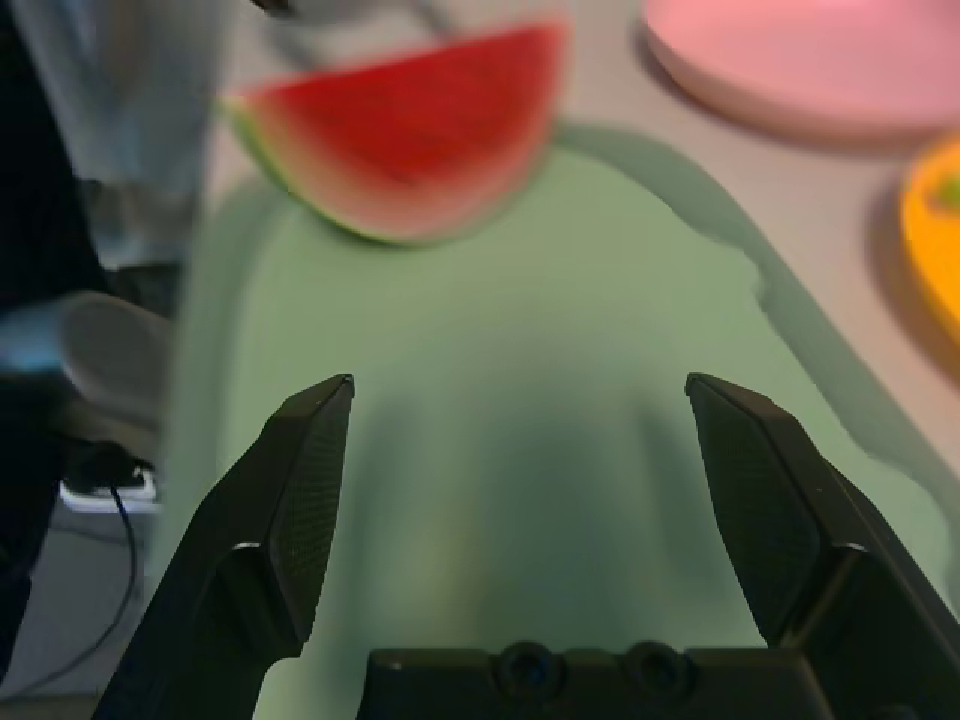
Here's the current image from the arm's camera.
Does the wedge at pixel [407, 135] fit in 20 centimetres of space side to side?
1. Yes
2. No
1.
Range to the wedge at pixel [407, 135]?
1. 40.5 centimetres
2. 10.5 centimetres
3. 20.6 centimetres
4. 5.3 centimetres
3.
